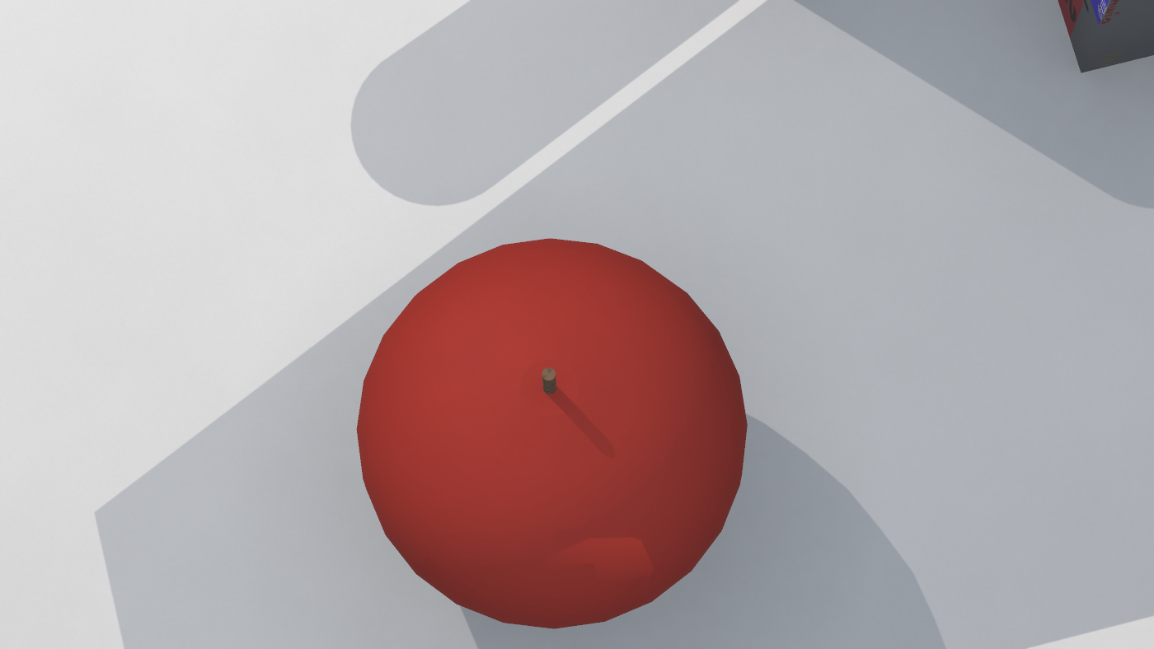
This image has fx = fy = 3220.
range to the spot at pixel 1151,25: 680 mm
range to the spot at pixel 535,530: 608 mm
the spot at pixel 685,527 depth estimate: 619 mm
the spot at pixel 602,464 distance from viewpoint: 606 mm
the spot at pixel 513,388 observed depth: 608 mm
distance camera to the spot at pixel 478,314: 616 mm
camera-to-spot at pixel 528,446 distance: 606 mm
